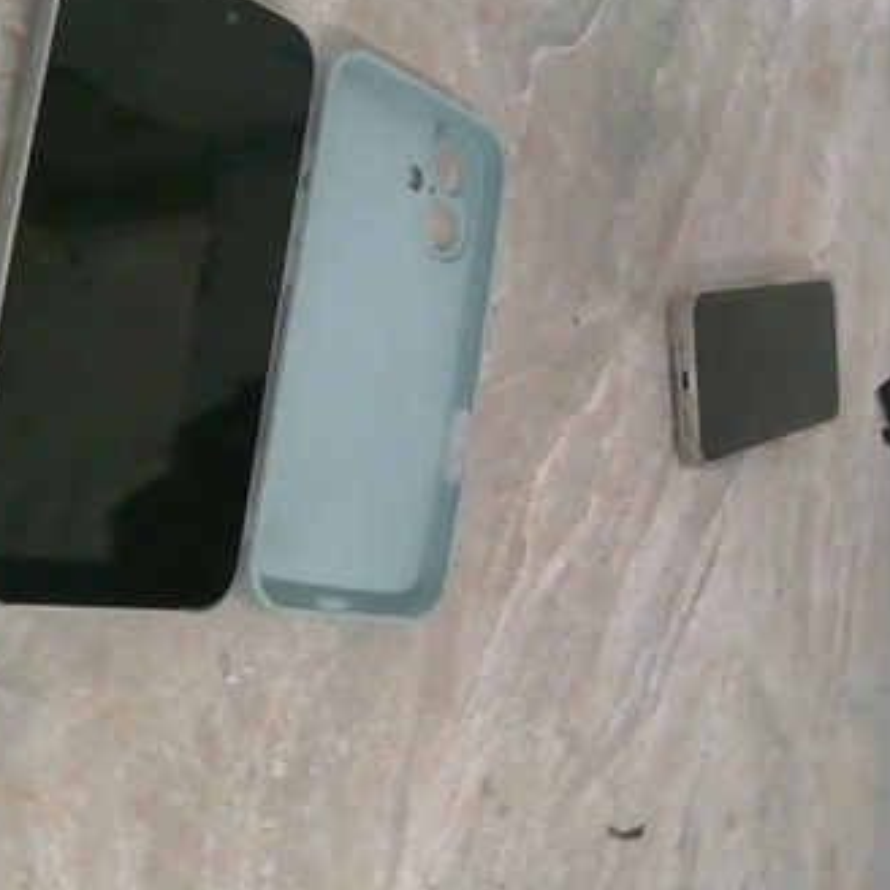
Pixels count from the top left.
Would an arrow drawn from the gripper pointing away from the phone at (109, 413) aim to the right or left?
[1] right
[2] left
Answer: 1
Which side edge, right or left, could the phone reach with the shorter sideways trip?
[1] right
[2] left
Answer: 2
